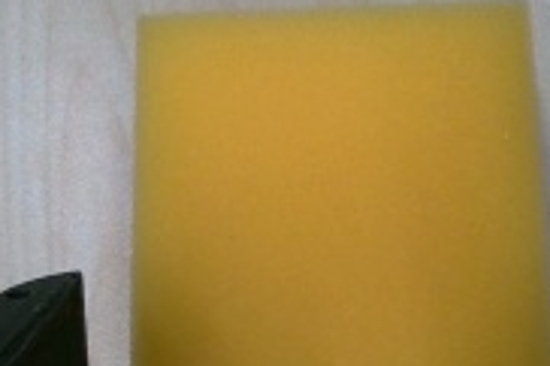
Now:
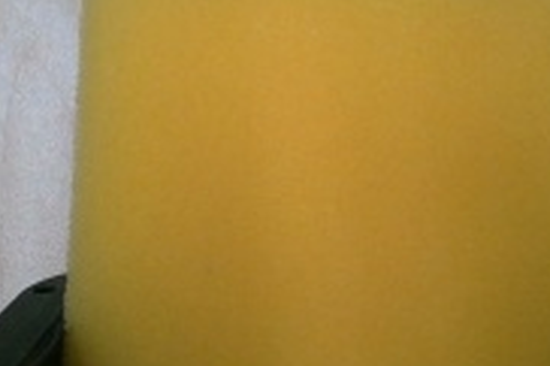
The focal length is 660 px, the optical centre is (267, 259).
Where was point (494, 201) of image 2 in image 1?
[460, 142]
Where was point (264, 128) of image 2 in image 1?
[280, 98]
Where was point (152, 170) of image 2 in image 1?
[195, 135]
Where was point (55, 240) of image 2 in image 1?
[107, 220]
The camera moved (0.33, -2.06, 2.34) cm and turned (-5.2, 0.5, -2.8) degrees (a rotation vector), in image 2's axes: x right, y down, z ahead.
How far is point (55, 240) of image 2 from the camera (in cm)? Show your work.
Match in image 1: (107, 220)
Lens distortion: small
Without the rotation = (107, 220) rotated by (5.2, -0.5, 2.8) degrees = (103, 151)
Disparity in y = 151 - 240 = -89 px
Pixels from centre = 151 - 259 = -108 px
Depth = (focal length × move down - pixels from centre × move ahead) / disparity = (660 × (-2.06) - (-108) × 2.34) / (-89) = (-1359.6 - (-252.72)) / (-89) = -1106.88 / (-89) = 12.4 cm
